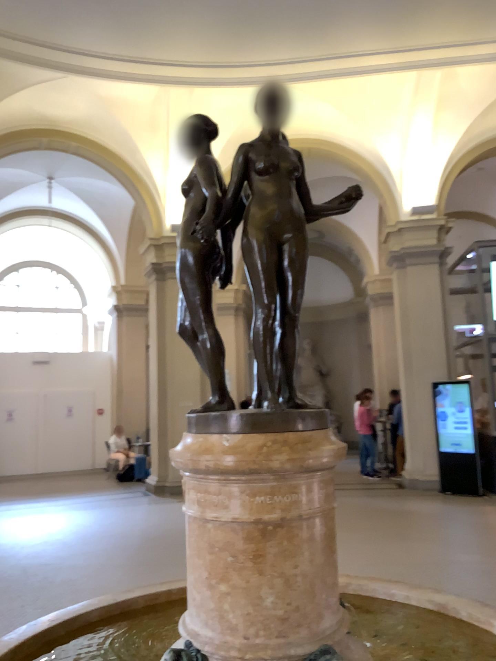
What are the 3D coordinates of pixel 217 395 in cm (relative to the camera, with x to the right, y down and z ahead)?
(-10, 20, 168)

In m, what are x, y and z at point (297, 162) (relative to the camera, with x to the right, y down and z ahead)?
(0.15, -0.51, 1.70)

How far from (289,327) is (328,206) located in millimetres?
479

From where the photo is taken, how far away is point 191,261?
1.68 metres

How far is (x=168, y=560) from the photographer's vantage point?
8.99 ft

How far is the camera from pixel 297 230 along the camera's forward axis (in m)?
1.63

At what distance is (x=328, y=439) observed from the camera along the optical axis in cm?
157

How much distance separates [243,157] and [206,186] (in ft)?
0.46

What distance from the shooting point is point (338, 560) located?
2.54 metres

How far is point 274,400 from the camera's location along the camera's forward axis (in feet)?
5.39

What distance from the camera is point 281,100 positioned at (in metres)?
1.68

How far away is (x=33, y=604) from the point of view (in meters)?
2.13

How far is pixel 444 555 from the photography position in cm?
252

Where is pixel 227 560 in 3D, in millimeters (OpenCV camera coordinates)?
(-57, 614, 1473)

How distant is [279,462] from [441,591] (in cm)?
117

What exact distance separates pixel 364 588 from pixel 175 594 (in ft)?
2.66

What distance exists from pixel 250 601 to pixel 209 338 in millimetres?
734

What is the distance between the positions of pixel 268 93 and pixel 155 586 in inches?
78.2
